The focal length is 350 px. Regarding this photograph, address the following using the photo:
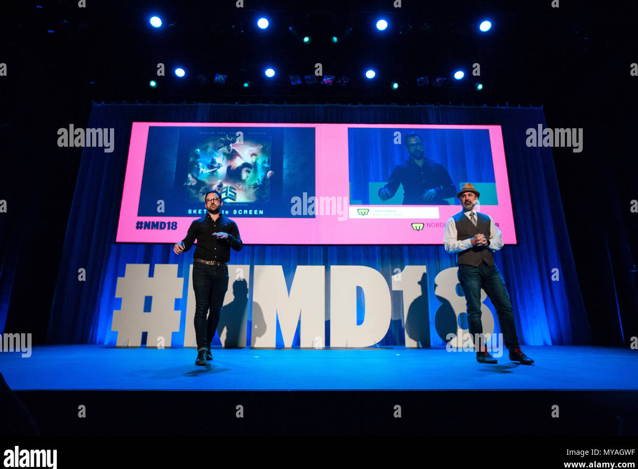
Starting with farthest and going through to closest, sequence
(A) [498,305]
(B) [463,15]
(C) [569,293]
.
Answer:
(C) [569,293] > (B) [463,15] > (A) [498,305]

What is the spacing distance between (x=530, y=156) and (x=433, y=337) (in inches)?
142

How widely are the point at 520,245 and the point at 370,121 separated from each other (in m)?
3.25

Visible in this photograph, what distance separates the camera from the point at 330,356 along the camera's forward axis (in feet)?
12.6

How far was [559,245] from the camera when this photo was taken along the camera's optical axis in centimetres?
573

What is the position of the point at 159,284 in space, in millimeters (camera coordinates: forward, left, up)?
(5122, 2361, -734)

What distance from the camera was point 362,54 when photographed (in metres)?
5.21

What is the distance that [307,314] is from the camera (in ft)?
16.5

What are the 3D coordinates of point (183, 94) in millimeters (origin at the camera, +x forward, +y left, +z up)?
(5969, 2346, 2415)

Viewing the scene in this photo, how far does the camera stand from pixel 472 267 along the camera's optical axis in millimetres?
3191

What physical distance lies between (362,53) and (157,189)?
3781 mm

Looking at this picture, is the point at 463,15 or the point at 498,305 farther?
the point at 463,15

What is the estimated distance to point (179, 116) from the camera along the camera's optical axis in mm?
6038

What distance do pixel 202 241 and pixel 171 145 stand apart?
3195 mm

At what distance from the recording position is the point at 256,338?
4979 millimetres

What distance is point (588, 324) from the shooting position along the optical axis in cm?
540

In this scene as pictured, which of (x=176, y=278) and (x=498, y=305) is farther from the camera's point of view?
(x=176, y=278)

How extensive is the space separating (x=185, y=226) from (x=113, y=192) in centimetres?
162

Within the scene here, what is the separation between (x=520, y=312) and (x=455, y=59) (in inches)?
158

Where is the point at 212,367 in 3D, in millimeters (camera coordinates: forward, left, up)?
(2956, 908, -1134)

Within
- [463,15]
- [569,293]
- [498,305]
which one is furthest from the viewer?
[569,293]

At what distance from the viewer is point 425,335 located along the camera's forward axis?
5032 mm

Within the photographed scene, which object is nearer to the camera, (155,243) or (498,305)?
(498,305)
